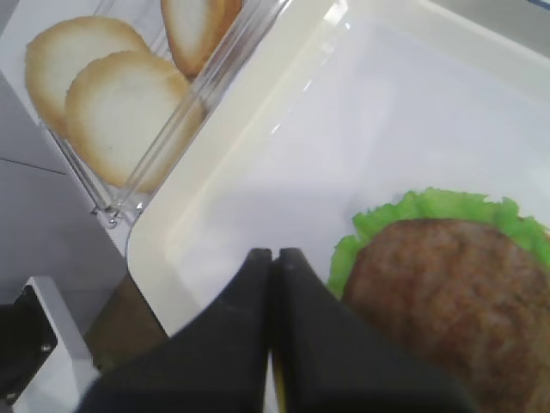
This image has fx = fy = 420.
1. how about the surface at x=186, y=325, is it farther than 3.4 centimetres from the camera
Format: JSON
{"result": true}
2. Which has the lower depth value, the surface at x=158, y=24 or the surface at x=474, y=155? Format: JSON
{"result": "surface at x=474, y=155"}
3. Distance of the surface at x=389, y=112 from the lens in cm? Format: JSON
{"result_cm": 23}
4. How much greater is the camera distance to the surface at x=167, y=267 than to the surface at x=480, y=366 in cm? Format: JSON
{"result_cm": 14}
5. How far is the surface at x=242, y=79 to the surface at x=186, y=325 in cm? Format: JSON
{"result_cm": 21}
